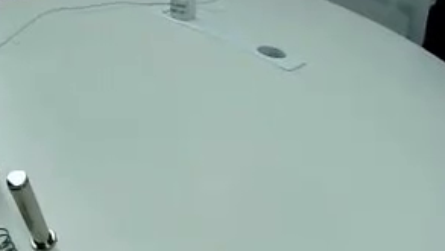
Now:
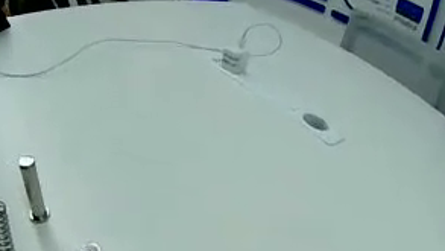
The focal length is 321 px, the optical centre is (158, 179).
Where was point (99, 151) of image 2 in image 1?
[46, 107]
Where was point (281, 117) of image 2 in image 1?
[235, 53]
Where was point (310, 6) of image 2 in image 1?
out of view
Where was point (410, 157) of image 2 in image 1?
[379, 78]
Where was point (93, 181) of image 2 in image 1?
[40, 134]
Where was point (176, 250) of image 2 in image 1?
[125, 182]
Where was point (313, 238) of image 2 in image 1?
[276, 155]
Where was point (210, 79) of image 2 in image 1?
[159, 29]
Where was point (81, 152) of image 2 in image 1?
[29, 111]
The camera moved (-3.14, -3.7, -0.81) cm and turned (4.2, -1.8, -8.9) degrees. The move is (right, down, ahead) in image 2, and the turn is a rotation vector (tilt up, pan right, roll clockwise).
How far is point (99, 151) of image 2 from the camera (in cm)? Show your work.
Match in image 1: (46, 107)
Lens distortion: too large to triangulate
Depth by eye ≈ 31.4 cm
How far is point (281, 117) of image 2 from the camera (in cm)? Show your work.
Match in image 1: (235, 53)
Lens distortion: too large to triangulate
Depth by eye ≈ 40.8 cm
